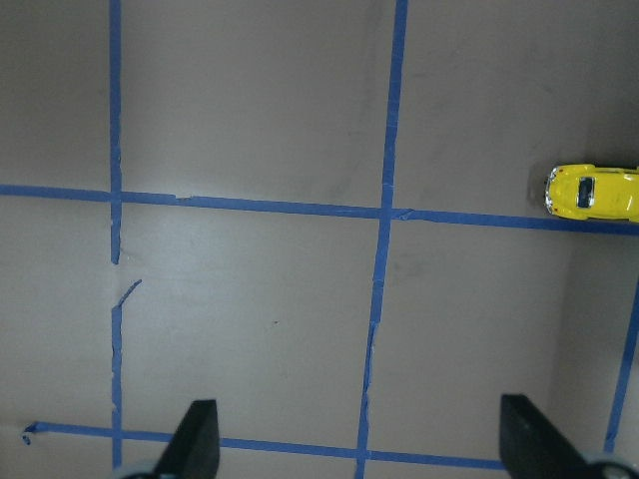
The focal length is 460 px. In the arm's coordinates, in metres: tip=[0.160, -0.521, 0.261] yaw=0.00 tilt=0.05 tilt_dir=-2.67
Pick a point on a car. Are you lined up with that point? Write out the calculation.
Car: at (582, 192)
Going straight down, the gripper lands at: (348, 269)
Offset right in the image: about 0.194 m
Offset up in the image: about 0.069 m
Image right, in the arm's axes = (cos(yaw), sin(yaw)) = (cos(0.00), sin(0.00)) = (1.000, 0.000)
Image up, in the arm's axes = (-sin(yaw), cos(yaw)) = (0.000, 1.000)
Move = offset right * image right + offset up * image up = 0.194 * (1.000, 0.000) + 0.069 * (0.000, 1.000) = (0.194, 0.069) m
Target = tip + move = (0.160, -0.521) + (0.194, 0.069) = (0.354, -0.452) m
Distance to move = sqrt(0.194^2 + 0.069^2) = 0.206 m
Lined up (within 0.02 m)? 0.206 >= 0.02, so no
